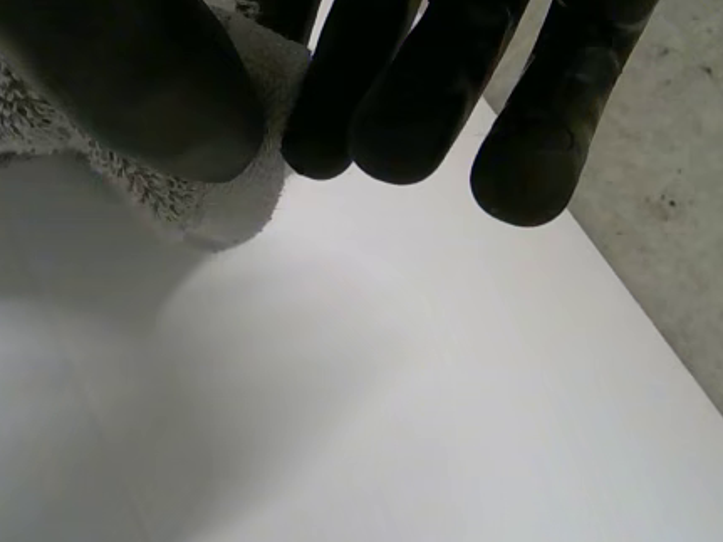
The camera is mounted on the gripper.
(1) How much distance separates the camera from point x=294, y=386 in centimeters? No need to be exact.
Solution: 28
(2) How far does point x=210, y=504 lie from the point of view of this shot in centimeters? No need to be exact.
Solution: 23
(3) How far off is point x=341, y=391 from whoever took this picture in centimeters? No need to be exact.
Solution: 30
(4) Which has the larger distance to the camera, point x=722, y=353 or point x=207, y=437?
Solution: point x=722, y=353
